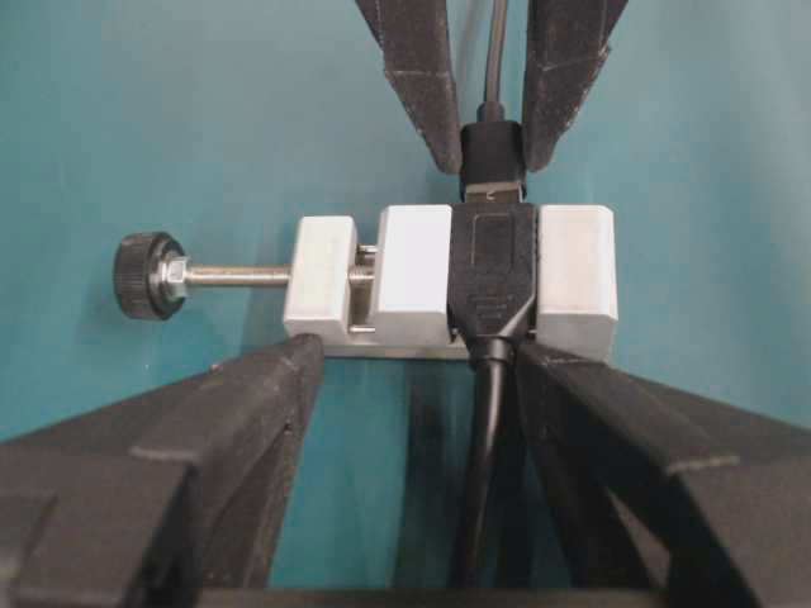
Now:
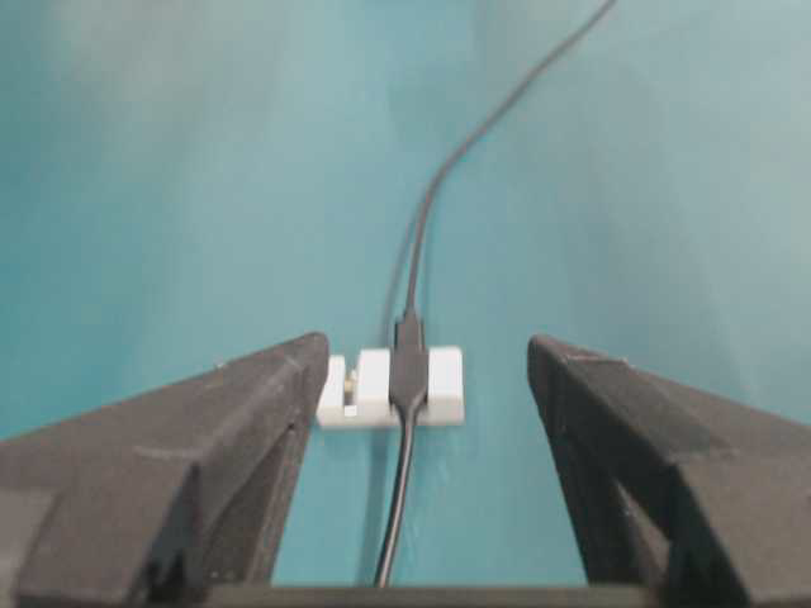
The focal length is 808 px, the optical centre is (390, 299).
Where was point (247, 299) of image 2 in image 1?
[178, 95]
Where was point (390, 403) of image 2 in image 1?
[450, 323]
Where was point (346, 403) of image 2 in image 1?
[355, 318]
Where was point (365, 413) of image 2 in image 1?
[395, 338]
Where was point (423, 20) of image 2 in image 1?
out of view
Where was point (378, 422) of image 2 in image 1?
[421, 354]
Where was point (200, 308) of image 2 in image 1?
[93, 112]
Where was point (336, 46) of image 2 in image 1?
out of view
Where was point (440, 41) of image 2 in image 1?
out of view
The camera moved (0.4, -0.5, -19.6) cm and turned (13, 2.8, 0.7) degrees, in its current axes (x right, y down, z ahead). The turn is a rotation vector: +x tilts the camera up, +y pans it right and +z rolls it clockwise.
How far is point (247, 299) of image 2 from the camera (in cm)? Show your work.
In image 1: (178, 95)
Lens distortion: small
With the camera's turn undone = (178, 95) rotated by (-13, -2.8, -0.7) degrees = (141, 284)
Shift in x = 141 - 247 = -106 px
Pixels from centre = 141 - 390 = -249 px
Depth = (focal length * move right - pixels from centre * move ahead) / shift = (808 * 0.4 - (-249) * (-19.6)) / (-106) = (323.2 - 4880.4) / (-106) = -4557.2 / (-106) = 43.0 cm
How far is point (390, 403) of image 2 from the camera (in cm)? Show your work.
In image 1: (450, 323)
Lens distortion: small
With the camera's turn undone = (450, 323) rotated by (-13, -2.8, -0.7) degrees = (413, 510)
Shift in y = 510 - 403 = 107 px
Pixels from centre = 510 - 299 = 211 px
Depth = (focal length * move down - pixels from centre * move ahead) / shift = (808 * (-0.5) - 211 * (-19.6)) / 107 = (-404 - (-4135.6)) / 107 = 3731.6 / 107 = 34.9 cm
